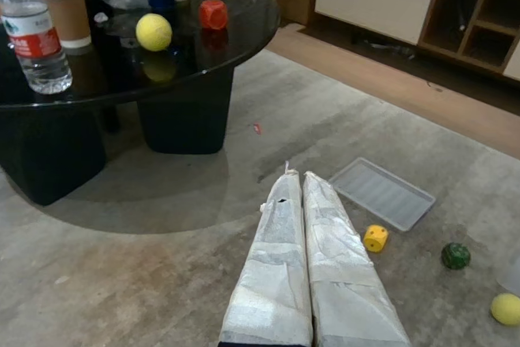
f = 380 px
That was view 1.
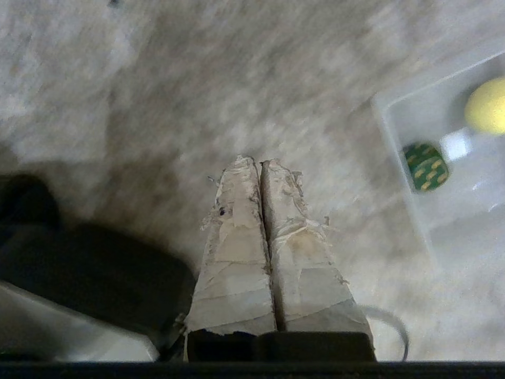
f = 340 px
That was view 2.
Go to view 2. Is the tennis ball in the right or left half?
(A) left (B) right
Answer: B
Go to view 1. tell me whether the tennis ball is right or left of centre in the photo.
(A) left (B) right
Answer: A
